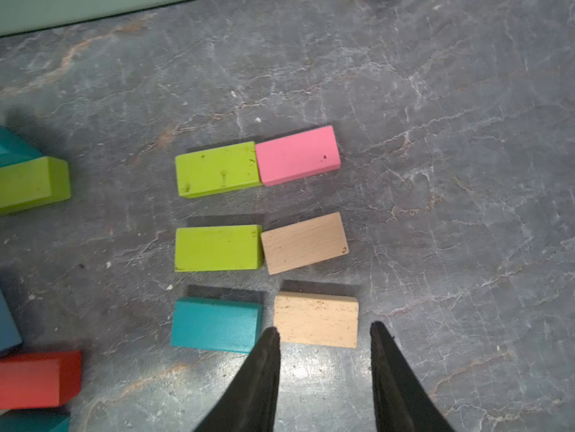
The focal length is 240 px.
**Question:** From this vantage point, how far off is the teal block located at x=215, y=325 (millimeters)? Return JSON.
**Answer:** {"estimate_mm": 172}

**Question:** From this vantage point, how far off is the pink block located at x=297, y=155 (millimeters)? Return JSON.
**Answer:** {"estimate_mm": 180}

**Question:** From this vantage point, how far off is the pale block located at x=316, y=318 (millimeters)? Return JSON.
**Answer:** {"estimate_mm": 171}

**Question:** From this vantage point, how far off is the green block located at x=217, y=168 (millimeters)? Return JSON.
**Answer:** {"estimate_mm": 180}

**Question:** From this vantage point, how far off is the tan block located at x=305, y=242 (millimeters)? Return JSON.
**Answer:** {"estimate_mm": 175}

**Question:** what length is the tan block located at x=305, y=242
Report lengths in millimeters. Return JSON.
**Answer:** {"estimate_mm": 60}

